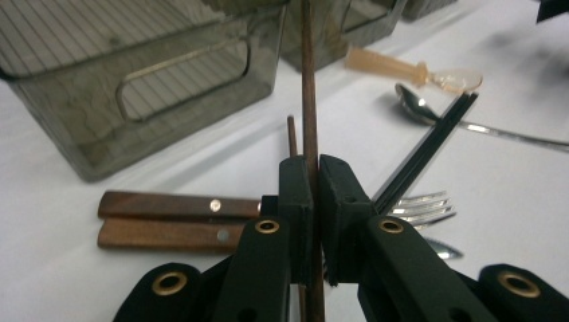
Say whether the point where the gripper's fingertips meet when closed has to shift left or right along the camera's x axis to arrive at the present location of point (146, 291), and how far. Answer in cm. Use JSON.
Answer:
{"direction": "left", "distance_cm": 3.5}

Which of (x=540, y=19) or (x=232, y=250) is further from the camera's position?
(x=540, y=19)

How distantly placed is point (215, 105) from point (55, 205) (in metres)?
0.110

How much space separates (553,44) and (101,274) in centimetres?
54.9

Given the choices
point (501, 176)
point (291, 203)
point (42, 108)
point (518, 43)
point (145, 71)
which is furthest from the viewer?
point (518, 43)

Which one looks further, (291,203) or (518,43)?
(518,43)

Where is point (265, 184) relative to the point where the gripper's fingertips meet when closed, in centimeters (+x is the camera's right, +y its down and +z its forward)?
(-2.2, 0.8, 7.8)

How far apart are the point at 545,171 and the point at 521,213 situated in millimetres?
62

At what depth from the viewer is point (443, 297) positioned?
0.162 ft

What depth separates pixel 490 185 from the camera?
220 millimetres

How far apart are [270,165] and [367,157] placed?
0.074m

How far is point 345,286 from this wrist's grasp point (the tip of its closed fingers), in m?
0.080

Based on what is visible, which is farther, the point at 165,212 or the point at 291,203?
the point at 165,212

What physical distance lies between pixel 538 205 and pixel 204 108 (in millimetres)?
254

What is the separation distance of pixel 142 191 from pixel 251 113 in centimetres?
9.7

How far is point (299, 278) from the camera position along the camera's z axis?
7.7 centimetres

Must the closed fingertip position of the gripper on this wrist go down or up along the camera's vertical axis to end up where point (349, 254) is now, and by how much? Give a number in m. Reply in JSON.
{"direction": "down", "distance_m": 0.017}

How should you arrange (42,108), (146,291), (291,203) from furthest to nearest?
(42,108)
(291,203)
(146,291)

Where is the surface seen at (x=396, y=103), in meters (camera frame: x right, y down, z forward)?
(0.101, -0.051, 0.261)

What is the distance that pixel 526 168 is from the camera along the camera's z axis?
0.238 m

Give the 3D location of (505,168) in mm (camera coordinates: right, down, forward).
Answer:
(179, 6, 234)

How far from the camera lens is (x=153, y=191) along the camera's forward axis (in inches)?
6.94

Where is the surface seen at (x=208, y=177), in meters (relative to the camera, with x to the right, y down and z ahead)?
(-0.049, 0.011, 0.188)

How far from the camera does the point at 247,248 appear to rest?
0.205ft

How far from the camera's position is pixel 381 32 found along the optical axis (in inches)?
12.28

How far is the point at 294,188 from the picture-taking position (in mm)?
83

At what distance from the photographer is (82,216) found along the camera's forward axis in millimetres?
161
